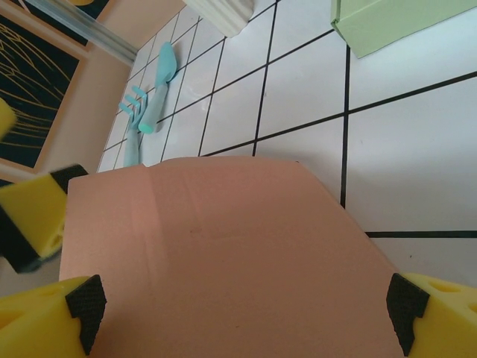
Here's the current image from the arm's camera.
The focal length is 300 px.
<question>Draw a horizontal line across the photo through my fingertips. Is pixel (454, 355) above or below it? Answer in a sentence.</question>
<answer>In the photo, pixel (454, 355) is below the fingertips.</answer>
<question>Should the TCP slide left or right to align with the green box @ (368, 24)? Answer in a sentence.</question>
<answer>Aligning the TCP with the green box @ (368, 24) requires a shift to the right.</answer>
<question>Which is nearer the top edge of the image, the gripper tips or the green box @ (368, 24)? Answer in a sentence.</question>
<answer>The green box @ (368, 24) is closer to the top edge than the gripper tips.</answer>
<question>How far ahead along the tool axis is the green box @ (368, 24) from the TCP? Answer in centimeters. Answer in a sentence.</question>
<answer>The gripper's remaining advance to be level with the green box @ (368, 24) is 18.0 centimeters.</answer>
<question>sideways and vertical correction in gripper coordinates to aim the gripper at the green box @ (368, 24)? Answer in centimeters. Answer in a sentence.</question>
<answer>Aligning the claw with the green box @ (368, 24) in the gripper's frame takes 9.5 centimeters to the right and 8.1 centimeters up.</answer>
